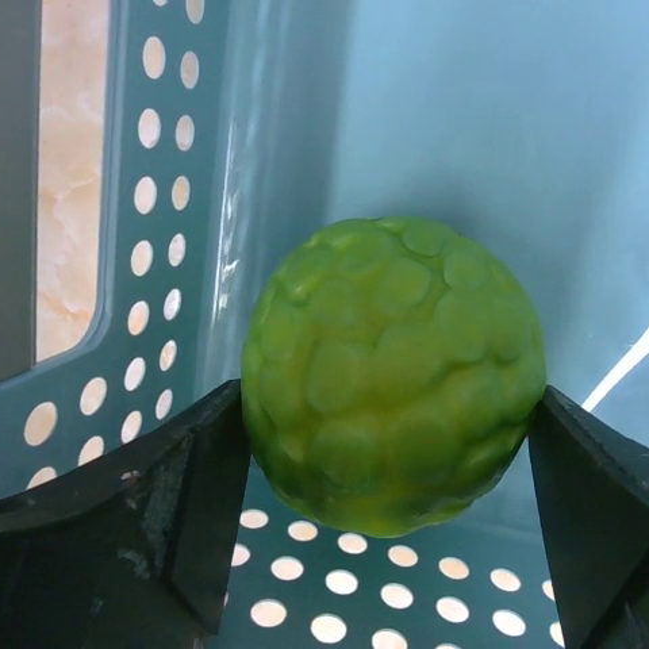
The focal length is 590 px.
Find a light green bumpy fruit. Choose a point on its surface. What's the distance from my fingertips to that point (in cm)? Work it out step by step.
Where the fingertips would meet: pixel (388, 400), depth: about 14.9 cm
Light green bumpy fruit: pixel (396, 354), depth: about 10.9 cm
Forward = object depth - fingertip depth = 10.9 - 14.9 = -4.0 cm
Right of the fingertips: about 0.2 cm
Down from the fingertips: about -1.4 cm
Total distance = sqrt(forward^2 + right^2 + down^2) = sqrt((-4.0)^2 + 0.2^2 + (-1.4)^2) = 4.2 cm
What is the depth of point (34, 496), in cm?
7.9
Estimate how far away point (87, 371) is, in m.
0.13
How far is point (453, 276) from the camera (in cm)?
11.7
